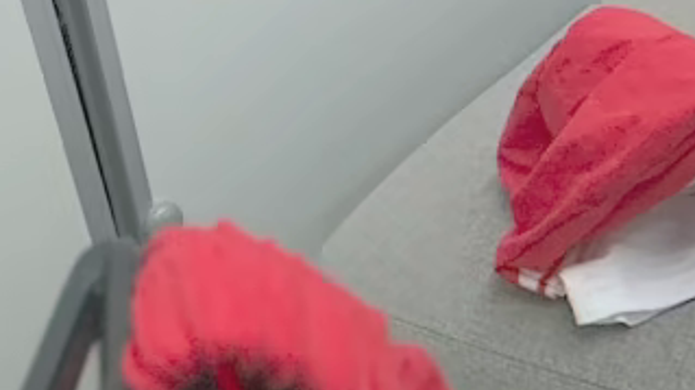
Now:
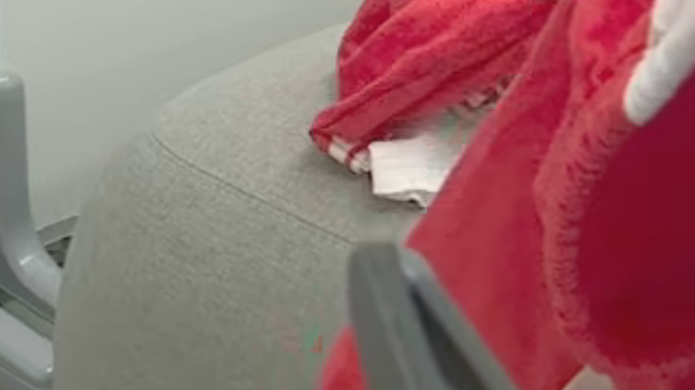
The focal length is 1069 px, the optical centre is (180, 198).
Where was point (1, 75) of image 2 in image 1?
[158, 207]
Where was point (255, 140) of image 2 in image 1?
[439, 275]
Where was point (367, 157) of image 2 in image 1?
[560, 283]
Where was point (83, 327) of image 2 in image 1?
out of view
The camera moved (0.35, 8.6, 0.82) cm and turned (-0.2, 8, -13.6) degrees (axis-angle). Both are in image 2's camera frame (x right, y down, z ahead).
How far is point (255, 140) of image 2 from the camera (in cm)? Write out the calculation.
In image 1: (439, 275)
Lens distortion: small
With the camera's turn undone = (439, 275) rotated by (0.2, -8, 13.6) degrees = (262, 310)
Parallax in y = 310 − 140 = 170 px
Pixels from centre = 310 − 198 = 112 px
Depth = (focal length × move down − pixels from centre × move ahead) / parallax = (1069 × 8.6 − 112 × 0.82) / 170 = (9193.4 − 91.84) / 170 = 9101.56 / 170 = 53.5 cm
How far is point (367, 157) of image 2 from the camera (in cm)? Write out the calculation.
In image 1: (560, 283)
Lens distortion: small
With the camera's turn undone = (560, 283) rotated by (0.2, -8, 13.6) degrees = (371, 343)
Parallax in y = 343 − 157 = 186 px
Pixels from centre = 343 − 198 = 145 px
Depth = (focal length × move down − pixels from centre × move ahead) / parallax = (1069 × 8.6 − 145 × 0.82) / 186 = (9193.4 − 118.9) / 186 = 9074.5 / 186 = 48.8 cm
